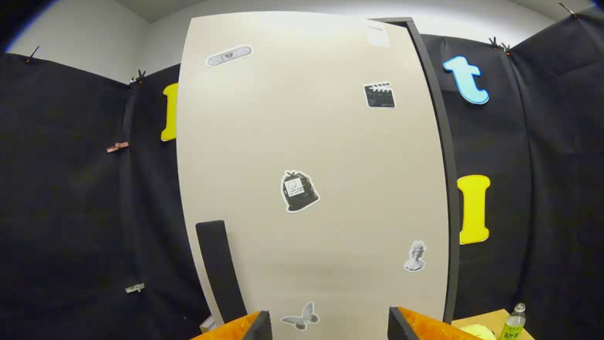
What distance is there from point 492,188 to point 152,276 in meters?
1.29

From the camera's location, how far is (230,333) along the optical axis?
0.319ft

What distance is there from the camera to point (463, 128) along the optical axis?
28.99 inches

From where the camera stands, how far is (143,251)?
30.74 inches

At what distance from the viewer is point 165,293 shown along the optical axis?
75.2cm

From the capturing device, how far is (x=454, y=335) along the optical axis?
75 mm

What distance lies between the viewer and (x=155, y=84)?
929 millimetres

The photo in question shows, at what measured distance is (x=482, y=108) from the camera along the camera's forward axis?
0.73 m

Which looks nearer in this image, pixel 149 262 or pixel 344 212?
pixel 344 212

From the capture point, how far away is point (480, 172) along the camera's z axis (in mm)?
709

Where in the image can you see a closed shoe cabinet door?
(322, 211)

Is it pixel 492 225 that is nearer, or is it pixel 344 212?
pixel 344 212

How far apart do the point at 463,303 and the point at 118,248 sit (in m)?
1.33

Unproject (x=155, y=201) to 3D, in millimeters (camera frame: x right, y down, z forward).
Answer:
(-542, 111, 818)

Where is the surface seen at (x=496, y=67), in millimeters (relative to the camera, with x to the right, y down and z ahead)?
(760, -528, 730)

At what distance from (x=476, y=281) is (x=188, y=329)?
1117 mm

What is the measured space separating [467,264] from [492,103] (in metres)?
0.69
